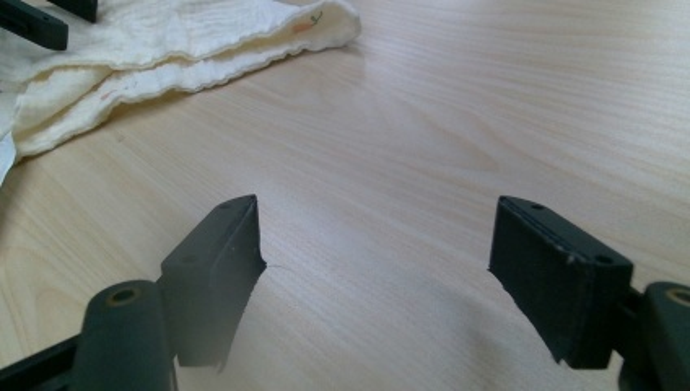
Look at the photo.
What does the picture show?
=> Two dark gripper fingers are spread apart above a pale wooden surface, with a crumpled off-white cloth and part of another dark object in the top left corner.
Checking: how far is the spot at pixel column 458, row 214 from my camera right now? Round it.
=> ~6 inches
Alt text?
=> An open black gripper over a light wood-grain table, with a folded cream cloth at the upper left.
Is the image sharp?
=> No, it's somewhat soft and grainy.
